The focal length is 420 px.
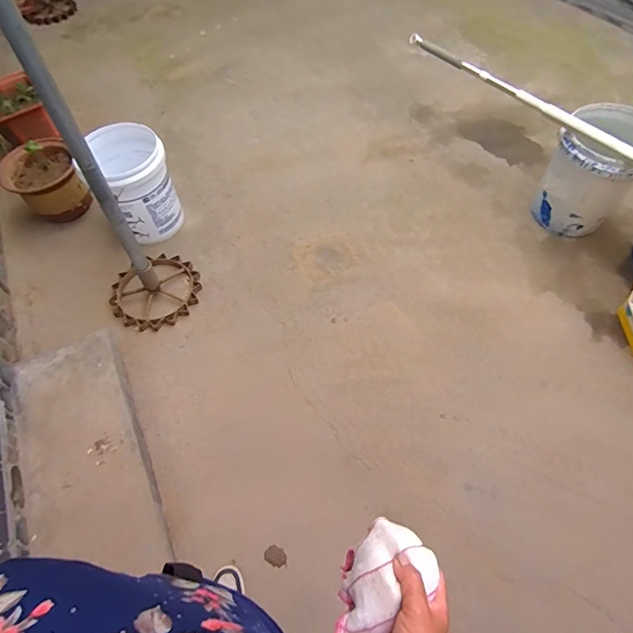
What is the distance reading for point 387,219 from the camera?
1596 mm

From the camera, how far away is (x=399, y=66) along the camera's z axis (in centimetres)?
204.9

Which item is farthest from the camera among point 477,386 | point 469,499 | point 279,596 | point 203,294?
point 203,294

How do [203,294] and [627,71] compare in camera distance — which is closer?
[203,294]

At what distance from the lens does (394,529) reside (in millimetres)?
424

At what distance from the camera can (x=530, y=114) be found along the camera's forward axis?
5.932 ft

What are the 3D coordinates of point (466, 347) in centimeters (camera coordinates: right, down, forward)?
(47.9, 10.0, 133.8)

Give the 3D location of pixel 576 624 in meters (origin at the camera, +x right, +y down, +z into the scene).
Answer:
(0.613, 0.727, 0.987)

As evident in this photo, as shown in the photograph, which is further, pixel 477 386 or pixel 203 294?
pixel 203 294

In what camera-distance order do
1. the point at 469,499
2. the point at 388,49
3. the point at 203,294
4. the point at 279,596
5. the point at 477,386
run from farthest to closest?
the point at 388,49
the point at 203,294
the point at 477,386
the point at 469,499
the point at 279,596

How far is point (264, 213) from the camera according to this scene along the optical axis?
1.64 metres

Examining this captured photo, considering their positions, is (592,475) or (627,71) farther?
(627,71)

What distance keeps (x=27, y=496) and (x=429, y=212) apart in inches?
61.57

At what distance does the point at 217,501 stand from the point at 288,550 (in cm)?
23.2

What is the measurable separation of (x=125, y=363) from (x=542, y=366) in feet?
4.27

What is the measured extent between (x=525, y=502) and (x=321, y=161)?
1416 millimetres

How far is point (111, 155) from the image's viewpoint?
1.40m

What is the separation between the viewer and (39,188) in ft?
4.71

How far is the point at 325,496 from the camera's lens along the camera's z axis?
115.6 centimetres

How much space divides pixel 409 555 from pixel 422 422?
0.85 metres

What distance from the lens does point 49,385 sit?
4.040ft

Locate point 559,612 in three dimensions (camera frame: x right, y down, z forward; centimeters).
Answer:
(58.2, 70.8, 100.0)

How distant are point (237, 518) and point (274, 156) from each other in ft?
4.57
